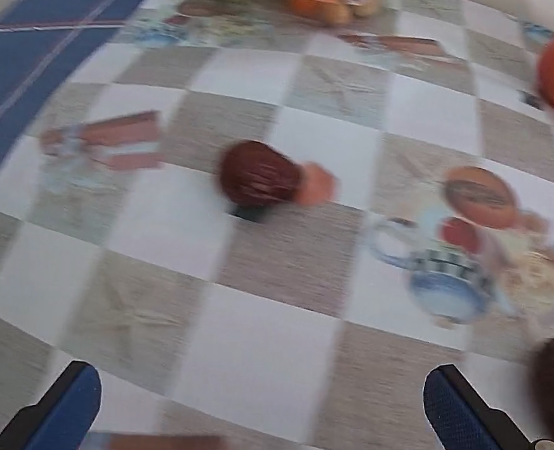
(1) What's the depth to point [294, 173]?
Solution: 19.7 cm
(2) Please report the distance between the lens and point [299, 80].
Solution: 25.6 cm
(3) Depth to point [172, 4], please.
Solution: 33.2 cm
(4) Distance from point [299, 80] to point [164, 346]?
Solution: 19.1 cm
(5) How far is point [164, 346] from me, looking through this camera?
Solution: 17.3 cm
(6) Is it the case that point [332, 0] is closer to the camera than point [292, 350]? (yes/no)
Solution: no
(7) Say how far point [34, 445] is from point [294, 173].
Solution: 16.5 cm
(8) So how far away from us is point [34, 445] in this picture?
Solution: 6.0 cm
